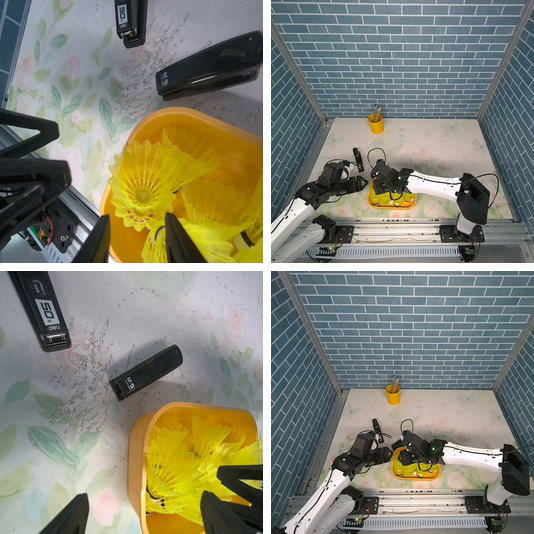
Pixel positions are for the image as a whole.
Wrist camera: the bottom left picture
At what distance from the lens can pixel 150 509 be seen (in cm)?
18.1

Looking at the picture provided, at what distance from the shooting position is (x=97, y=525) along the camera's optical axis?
190 mm

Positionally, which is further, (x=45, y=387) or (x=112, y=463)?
(x=112, y=463)

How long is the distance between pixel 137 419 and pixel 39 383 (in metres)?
0.128

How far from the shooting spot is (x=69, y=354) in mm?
190

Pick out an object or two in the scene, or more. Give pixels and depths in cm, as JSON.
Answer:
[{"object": "shorter black stapler", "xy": [146, 372], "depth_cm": 18.8}, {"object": "long black stapler", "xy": [39, 309], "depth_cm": 14.8}]

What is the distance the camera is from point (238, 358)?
34.5 centimetres

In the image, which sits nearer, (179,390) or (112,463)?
(112,463)

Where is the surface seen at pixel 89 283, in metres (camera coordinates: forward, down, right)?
(0.205, -0.144, -0.053)

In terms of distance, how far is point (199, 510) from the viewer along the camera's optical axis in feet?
0.573

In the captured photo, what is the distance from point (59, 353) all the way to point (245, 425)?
315 mm

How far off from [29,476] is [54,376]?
10.5 cm

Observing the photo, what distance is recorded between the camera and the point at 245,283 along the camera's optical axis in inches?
14.68

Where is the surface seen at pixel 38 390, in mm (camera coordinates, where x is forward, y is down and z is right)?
(175, -11, -102)

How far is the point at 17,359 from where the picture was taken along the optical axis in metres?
0.170

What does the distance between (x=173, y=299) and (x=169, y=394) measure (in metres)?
0.160

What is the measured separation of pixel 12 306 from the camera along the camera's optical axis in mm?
171

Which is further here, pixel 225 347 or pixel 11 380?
pixel 225 347
